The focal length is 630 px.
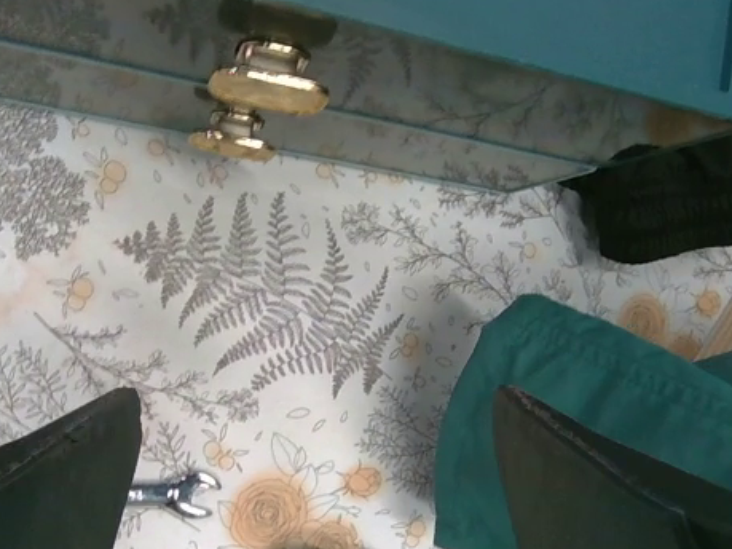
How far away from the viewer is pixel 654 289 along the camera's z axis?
418mm

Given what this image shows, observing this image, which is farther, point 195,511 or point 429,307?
point 429,307

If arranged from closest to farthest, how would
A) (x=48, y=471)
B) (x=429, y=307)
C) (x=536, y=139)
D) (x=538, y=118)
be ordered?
1. (x=48, y=471)
2. (x=538, y=118)
3. (x=536, y=139)
4. (x=429, y=307)

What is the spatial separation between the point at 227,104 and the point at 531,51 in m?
0.128

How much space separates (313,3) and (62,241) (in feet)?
0.621

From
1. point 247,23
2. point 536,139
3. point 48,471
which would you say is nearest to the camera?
point 48,471

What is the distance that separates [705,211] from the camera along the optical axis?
0.383m

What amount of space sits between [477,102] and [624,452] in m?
0.160

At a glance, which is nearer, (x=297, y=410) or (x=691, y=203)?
(x=297, y=410)

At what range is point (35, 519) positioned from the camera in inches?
3.52

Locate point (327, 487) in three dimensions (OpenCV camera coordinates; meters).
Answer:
(-0.021, 0.118, 0.338)

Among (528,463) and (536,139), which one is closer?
(528,463)

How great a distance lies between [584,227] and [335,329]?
0.565ft

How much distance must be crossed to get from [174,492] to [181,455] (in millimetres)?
19

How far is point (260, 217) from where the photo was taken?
0.331 meters

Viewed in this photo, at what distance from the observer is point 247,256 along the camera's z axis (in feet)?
1.075

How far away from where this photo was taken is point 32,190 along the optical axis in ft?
0.962

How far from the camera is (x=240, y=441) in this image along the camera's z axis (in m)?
0.323

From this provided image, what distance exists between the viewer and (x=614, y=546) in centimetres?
8.7

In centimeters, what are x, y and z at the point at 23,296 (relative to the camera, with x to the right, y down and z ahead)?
(-16.5, 1.0, 29.0)

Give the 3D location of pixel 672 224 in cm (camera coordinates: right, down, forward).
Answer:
(17.4, -2.8, 37.2)

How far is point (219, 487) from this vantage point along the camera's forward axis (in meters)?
0.314

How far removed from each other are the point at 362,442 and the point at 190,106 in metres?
0.197
